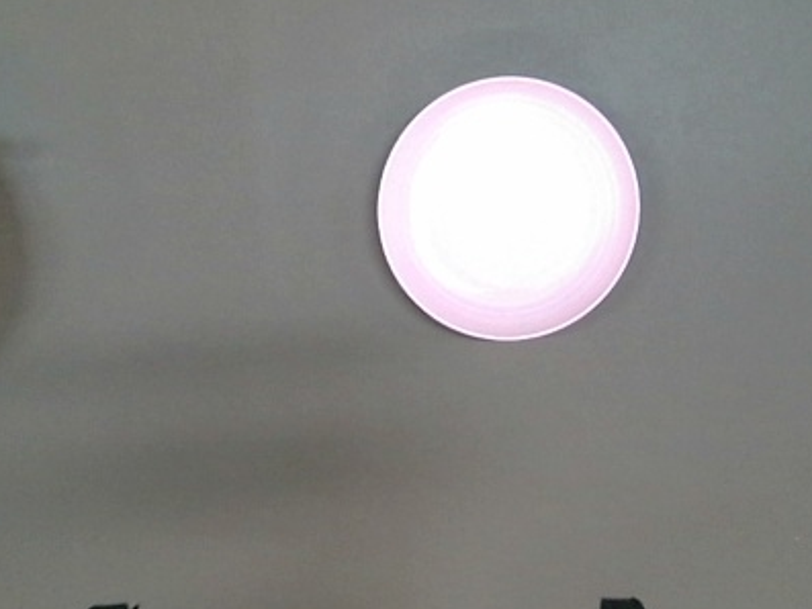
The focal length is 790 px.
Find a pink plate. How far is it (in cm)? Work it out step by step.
Position in the image: (508, 189)
Edges: (509, 78), (509, 340)
Apparent size = 340 - 78 = 262 px
Real size ≈ 19.8 cm
Depth = focal length × real size / apparent size = 790 × 19.8 / 262 = 59.7 cm
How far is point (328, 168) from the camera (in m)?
0.618
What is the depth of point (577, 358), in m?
0.638
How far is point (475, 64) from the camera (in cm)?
60.6
